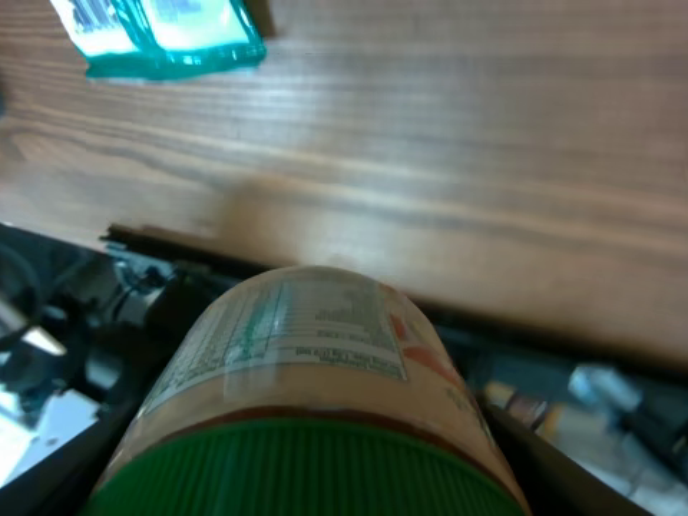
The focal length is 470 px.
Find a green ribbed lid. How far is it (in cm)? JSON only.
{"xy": [281, 466], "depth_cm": 5.3}
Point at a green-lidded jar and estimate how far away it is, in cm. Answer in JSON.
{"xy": [307, 417], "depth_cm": 5.9}
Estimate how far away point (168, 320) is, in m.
0.384
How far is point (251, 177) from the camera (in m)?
0.340
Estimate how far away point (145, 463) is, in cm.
5.9
